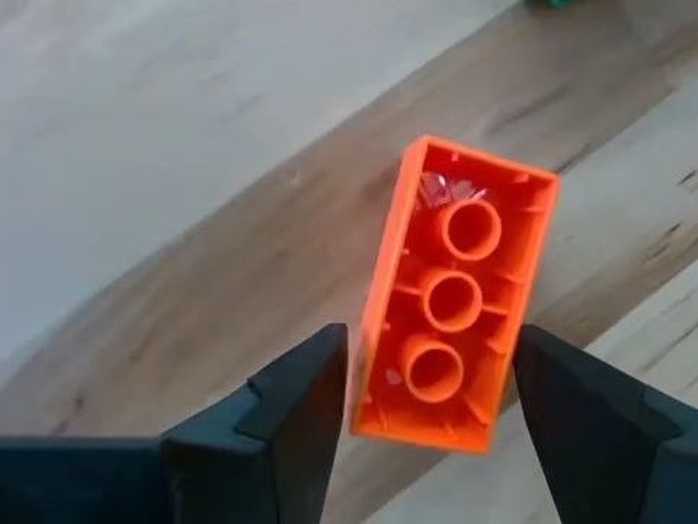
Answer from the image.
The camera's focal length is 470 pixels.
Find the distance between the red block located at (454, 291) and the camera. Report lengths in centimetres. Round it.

roughly 10 cm

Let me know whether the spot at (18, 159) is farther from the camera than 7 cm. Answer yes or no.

yes

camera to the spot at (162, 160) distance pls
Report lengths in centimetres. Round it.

roughly 12 cm

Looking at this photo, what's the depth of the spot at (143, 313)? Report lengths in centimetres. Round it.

roughly 12 cm

